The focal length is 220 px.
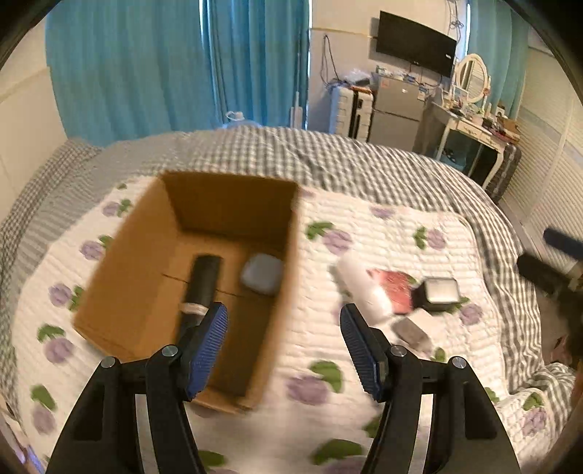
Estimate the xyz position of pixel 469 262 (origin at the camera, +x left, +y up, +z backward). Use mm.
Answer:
(-334, -24, -297)

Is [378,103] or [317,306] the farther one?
[378,103]

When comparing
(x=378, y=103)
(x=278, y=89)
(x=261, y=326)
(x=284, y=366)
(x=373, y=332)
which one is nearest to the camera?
(x=373, y=332)

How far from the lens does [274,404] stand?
0.19 metres

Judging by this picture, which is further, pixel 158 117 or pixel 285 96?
pixel 285 96

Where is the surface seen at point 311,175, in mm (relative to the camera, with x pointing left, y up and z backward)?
(-52, 134, -393)

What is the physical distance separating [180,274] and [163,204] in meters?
0.10

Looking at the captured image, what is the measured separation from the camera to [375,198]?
1.243ft

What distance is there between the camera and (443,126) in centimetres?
126.0

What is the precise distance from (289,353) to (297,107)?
2.15 meters

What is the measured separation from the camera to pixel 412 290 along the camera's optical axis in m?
0.29

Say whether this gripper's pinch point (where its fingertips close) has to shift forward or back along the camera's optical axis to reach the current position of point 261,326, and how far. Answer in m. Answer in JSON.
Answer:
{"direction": "forward", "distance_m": 0.117}

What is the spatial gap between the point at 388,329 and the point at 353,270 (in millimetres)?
93

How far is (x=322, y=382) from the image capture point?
211mm

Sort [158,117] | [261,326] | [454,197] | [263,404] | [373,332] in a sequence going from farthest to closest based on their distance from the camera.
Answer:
1. [158,117]
2. [454,197]
3. [261,326]
4. [263,404]
5. [373,332]

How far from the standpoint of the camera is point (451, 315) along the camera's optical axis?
25.8cm

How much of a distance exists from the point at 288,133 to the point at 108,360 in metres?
0.53

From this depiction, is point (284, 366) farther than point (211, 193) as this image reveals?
No

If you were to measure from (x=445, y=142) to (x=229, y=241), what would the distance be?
187.6cm

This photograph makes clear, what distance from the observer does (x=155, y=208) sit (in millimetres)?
246

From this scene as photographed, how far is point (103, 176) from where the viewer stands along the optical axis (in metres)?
0.42

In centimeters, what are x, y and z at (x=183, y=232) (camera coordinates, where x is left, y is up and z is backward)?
(15.4, 2.6, -32.1)

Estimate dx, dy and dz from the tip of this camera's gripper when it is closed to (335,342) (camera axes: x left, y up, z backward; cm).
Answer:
(-6.1, -7.3, -10.9)

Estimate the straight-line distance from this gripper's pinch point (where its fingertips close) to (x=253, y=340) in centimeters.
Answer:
13.1

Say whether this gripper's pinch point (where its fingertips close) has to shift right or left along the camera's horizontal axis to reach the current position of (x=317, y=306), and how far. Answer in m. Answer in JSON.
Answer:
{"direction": "right", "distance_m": 0.042}

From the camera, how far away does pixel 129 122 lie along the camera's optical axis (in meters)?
0.92

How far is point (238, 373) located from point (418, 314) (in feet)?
0.77
